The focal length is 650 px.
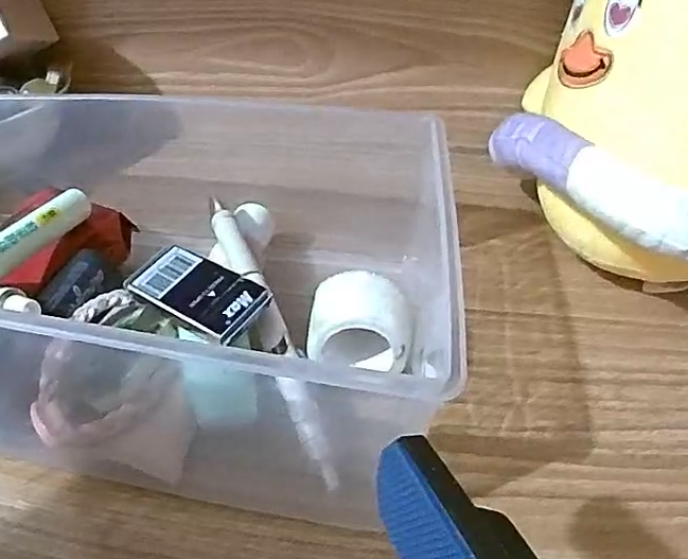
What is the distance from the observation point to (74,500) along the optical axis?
7.83 inches

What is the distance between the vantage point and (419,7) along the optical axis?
0.368 meters

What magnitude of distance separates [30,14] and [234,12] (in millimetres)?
128

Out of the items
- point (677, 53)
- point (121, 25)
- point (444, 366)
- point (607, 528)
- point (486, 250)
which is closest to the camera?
point (444, 366)

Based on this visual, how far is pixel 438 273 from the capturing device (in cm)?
20.9

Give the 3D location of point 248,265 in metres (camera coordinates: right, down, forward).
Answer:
(-0.038, -0.006, 0.263)

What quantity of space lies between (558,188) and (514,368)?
0.076m

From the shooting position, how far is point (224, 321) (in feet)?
0.728

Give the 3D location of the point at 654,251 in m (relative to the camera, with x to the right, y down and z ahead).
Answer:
(0.127, -0.010, 0.243)

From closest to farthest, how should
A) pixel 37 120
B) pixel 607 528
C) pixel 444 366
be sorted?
pixel 444 366, pixel 607 528, pixel 37 120

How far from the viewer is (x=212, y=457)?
18.6 cm

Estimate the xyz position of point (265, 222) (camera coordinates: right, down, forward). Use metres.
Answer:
(-0.037, -0.027, 0.305)

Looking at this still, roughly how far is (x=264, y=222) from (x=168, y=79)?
15.9 cm

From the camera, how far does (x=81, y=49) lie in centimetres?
38.5

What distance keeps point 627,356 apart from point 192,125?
0.739 feet

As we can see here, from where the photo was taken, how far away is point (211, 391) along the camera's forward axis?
0.166 meters

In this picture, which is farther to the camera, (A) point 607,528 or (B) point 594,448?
(B) point 594,448

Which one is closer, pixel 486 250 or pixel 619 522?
pixel 619 522

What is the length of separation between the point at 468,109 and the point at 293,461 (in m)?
0.289

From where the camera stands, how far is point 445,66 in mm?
390

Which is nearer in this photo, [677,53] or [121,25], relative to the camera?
[677,53]

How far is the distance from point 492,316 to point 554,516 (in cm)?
10.5

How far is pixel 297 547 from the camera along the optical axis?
0.644 ft
